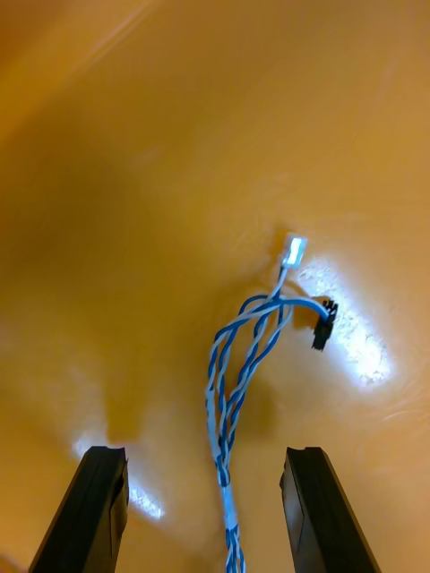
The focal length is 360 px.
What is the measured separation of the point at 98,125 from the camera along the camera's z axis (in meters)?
0.087

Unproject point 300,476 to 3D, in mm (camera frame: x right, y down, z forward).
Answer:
(24, 49, 90)

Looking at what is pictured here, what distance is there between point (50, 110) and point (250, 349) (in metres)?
0.084

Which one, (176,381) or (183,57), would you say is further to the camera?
(176,381)

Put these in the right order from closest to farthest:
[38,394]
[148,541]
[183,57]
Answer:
[183,57] < [38,394] < [148,541]

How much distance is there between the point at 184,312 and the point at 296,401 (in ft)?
0.159

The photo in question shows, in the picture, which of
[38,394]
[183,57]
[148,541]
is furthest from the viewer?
[148,541]

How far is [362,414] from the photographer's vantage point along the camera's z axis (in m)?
0.119

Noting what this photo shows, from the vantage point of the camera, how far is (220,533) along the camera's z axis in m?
0.131

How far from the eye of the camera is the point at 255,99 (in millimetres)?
89

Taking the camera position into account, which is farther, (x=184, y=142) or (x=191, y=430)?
(x=191, y=430)

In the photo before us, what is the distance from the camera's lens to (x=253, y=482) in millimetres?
124

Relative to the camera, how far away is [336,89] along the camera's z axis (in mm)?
90

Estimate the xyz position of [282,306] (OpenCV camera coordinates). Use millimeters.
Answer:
(22, 6, 103)

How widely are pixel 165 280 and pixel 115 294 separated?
0.015 metres

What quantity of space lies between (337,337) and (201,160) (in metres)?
0.067

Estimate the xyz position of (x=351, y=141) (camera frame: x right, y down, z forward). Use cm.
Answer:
(3.8, -3.8, 9.4)

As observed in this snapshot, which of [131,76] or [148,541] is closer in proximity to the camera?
[131,76]

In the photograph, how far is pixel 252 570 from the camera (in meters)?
0.138

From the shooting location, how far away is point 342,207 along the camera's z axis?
0.098 m

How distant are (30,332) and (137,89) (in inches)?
2.84

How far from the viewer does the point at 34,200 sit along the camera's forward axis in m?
0.091

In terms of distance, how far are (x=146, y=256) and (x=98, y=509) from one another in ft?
0.203
